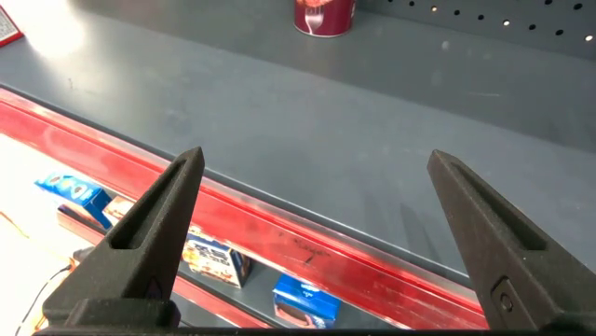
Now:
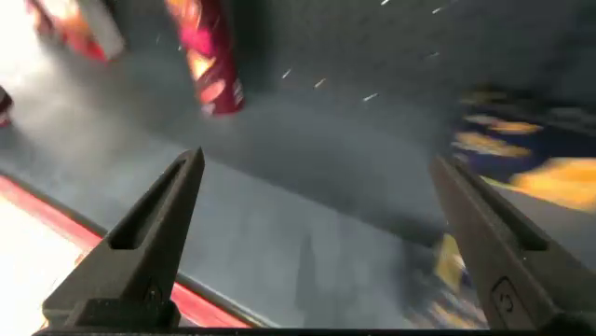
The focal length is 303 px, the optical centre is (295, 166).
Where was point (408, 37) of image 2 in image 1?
out of view
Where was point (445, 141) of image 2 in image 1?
out of view
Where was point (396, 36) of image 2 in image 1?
out of view
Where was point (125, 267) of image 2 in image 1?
on the gripper
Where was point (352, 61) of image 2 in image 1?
out of view
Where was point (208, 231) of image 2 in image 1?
[363, 171]
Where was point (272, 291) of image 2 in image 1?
hidden
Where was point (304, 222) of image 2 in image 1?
[498, 156]
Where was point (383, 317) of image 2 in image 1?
out of view
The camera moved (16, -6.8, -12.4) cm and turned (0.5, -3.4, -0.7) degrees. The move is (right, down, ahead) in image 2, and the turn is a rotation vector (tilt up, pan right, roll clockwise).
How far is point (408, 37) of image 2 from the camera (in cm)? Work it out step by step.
Match in image 1: out of view, so can't triangulate
Depth ≈ 33.6 cm
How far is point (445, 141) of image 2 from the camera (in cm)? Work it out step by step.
Match in image 1: out of view, so can't triangulate
Depth ≈ 40.6 cm
